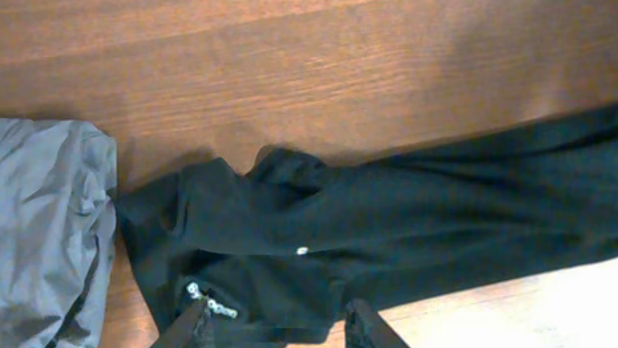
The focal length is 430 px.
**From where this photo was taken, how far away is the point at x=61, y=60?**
That's 43.2 cm.

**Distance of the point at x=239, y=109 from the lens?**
Looks like 44.8 cm.

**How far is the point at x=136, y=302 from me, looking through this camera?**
Its depth is about 41.5 cm.

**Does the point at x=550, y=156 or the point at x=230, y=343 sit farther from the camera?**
The point at x=550, y=156 lies farther out.

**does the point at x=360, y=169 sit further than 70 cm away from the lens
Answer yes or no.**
No

